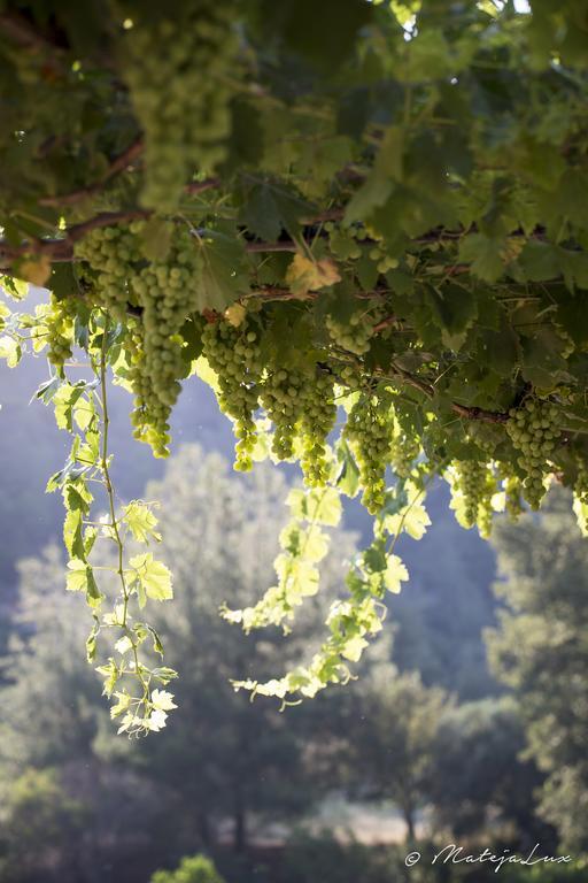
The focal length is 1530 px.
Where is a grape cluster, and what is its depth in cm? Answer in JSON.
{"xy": [149, 315], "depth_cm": 187.7}
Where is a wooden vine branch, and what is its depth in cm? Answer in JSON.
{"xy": [100, 183], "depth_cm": 171.1}
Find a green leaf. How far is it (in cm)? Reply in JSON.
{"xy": [219, 270], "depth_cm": 204.6}
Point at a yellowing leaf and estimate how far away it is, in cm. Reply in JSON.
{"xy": [310, 274], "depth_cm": 203.4}
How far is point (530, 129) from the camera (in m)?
1.604
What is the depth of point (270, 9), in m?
1.460
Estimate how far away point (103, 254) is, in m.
1.943
